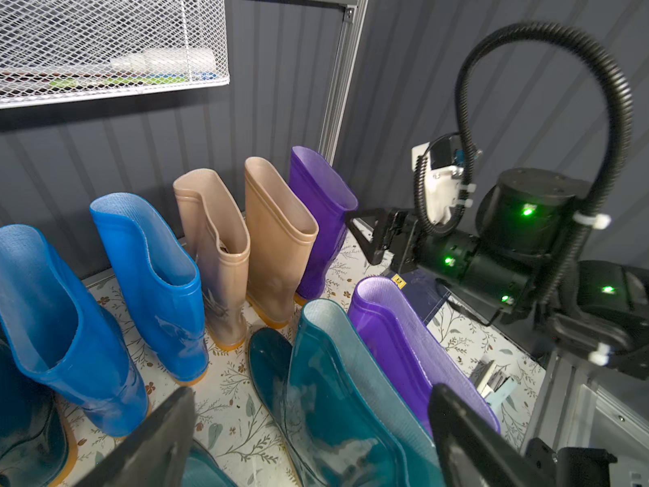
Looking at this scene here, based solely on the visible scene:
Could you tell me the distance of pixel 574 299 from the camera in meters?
0.231

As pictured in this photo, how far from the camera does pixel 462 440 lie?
0.254 ft

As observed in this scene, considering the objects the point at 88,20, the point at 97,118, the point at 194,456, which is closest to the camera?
the point at 88,20

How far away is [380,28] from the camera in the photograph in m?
0.603

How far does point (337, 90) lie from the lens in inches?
28.55

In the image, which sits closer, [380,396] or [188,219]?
[380,396]

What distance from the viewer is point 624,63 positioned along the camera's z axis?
40.5cm

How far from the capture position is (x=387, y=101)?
65.8cm

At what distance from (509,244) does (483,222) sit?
27 millimetres

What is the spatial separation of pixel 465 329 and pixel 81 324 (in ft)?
2.164

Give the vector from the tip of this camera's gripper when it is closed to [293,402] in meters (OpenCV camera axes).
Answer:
(-0.032, 0.123, 0.219)

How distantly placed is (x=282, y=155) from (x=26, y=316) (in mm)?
610

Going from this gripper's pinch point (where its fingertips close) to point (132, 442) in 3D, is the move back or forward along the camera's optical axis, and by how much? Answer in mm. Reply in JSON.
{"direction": "back", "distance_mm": 29}

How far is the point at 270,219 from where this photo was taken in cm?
36.4

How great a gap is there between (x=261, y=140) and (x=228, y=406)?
53.5 cm

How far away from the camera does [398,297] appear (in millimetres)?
292

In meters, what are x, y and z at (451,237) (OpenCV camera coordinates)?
(0.130, -0.006, 0.289)

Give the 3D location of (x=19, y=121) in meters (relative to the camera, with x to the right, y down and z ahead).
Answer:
(-0.414, -0.154, 0.344)

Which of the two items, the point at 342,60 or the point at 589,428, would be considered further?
the point at 342,60

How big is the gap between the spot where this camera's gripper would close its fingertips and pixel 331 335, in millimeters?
151

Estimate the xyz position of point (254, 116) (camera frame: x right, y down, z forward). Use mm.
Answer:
(-159, -268, 608)

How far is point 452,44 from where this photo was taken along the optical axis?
1.730 ft

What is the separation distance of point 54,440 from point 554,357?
88.2 centimetres

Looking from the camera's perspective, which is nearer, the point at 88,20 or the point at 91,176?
the point at 88,20

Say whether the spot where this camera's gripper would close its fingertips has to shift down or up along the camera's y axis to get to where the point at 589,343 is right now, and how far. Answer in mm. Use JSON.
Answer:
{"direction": "down", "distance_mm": 21}

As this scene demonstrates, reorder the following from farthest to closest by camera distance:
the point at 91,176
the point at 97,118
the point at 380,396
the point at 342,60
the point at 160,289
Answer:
the point at 342,60 → the point at 91,176 → the point at 97,118 → the point at 160,289 → the point at 380,396

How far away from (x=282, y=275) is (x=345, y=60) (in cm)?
55.0
